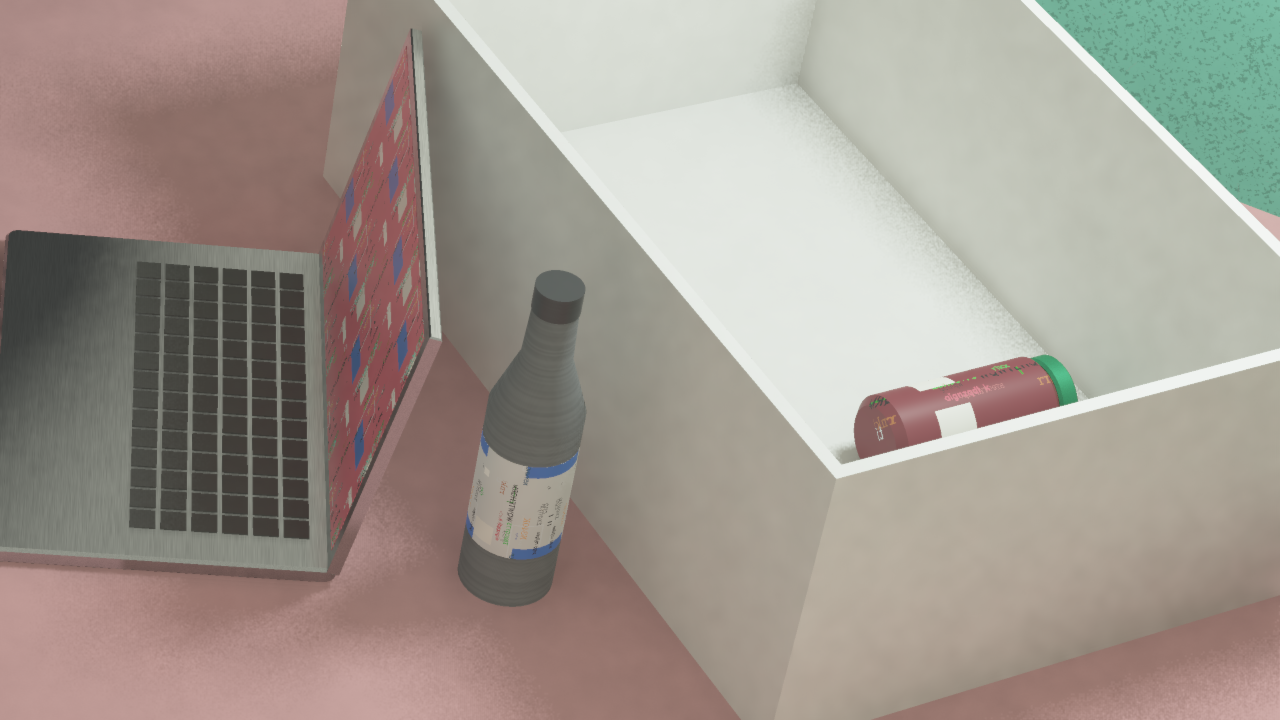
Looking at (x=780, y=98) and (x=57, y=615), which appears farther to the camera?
(x=780, y=98)

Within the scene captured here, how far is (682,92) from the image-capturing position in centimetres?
284.3

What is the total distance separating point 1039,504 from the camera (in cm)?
233.3

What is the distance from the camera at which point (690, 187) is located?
9.113 feet

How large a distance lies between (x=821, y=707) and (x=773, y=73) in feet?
2.223

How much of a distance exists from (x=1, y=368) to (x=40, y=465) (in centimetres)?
9.5

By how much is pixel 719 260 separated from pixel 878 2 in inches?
9.02

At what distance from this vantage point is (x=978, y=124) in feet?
8.887

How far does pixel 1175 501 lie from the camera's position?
2407 mm

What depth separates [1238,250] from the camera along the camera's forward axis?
2.487 metres

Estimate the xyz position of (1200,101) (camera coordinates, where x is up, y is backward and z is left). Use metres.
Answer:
(0.213, -3.205, -0.461)

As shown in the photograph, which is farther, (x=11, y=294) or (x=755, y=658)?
(x=11, y=294)

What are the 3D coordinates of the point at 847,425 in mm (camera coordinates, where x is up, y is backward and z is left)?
(-44, -2599, -138)

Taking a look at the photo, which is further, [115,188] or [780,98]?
[780,98]

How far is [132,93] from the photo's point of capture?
9.057 ft

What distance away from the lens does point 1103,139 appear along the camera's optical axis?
8.487 feet

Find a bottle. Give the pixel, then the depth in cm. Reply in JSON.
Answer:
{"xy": [527, 455], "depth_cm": 233.4}

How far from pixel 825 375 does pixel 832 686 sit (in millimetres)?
348
